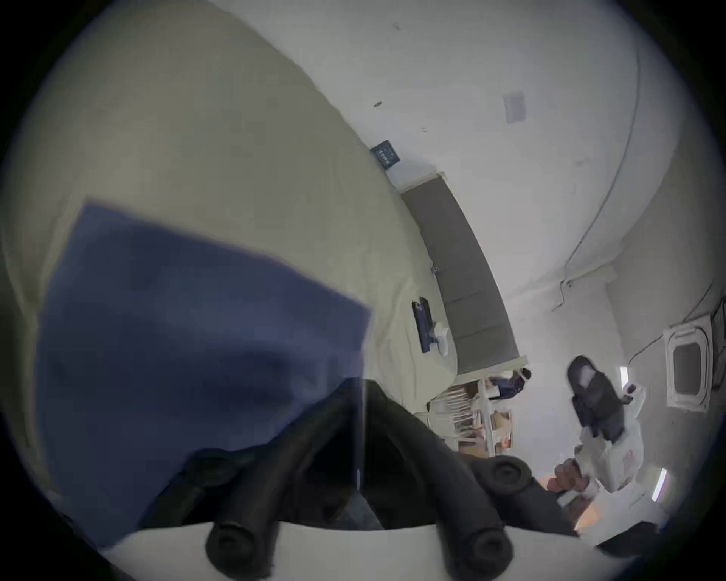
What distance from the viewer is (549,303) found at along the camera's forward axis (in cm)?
356.9

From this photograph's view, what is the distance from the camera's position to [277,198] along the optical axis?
21.2cm

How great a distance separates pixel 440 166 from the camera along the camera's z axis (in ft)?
3.94

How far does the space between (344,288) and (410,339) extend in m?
0.27

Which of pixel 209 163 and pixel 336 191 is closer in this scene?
pixel 209 163

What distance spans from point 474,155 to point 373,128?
71.7 cm

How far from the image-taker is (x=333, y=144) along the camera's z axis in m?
0.47

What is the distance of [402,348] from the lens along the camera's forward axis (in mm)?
414

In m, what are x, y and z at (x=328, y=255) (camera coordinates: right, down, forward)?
(-0.046, -0.047, 0.274)

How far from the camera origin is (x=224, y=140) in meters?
0.15

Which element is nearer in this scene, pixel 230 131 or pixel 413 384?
pixel 230 131

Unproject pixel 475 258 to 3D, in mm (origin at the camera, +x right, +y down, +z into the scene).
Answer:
(542, -156, 939)

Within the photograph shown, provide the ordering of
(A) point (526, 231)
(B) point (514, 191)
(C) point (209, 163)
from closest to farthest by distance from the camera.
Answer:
(C) point (209, 163)
(B) point (514, 191)
(A) point (526, 231)

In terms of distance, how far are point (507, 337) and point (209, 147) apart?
41.48 inches

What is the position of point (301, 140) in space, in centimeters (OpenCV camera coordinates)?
(-11.0, -26.8, 31.1)

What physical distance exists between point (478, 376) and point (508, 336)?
216mm

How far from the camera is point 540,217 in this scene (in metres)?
1.76

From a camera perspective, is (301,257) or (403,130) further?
(403,130)

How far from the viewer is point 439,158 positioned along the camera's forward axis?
1.15 meters

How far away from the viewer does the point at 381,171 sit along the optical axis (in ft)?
3.40

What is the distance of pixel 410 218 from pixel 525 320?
4.29 metres

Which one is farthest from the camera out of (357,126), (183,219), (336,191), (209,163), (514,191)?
(514,191)

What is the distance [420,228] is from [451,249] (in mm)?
219
